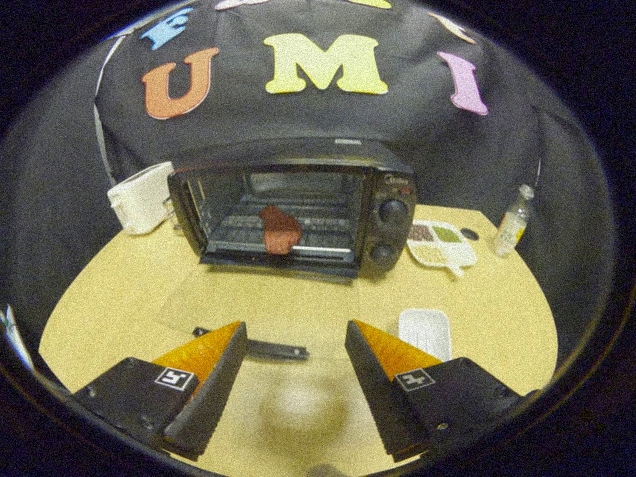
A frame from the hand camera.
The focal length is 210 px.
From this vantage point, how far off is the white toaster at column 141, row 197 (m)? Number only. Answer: 0.392
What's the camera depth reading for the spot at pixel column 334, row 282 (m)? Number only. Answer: 0.340
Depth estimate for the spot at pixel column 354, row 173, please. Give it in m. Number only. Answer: 0.242
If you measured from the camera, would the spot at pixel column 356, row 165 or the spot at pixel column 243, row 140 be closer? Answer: spot at pixel column 356, row 165
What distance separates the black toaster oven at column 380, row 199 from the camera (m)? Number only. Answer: 0.251
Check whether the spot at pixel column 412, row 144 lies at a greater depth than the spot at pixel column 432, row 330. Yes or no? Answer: yes
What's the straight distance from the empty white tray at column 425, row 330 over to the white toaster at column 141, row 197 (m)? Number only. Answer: 0.667
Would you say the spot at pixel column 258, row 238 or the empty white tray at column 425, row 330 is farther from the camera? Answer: spot at pixel column 258, row 238
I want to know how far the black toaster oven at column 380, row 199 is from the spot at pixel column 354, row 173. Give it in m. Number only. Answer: 0.048
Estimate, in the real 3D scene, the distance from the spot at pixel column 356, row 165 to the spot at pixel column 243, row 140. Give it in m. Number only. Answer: 0.483
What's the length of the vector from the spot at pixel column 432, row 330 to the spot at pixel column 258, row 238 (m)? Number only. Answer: 0.317
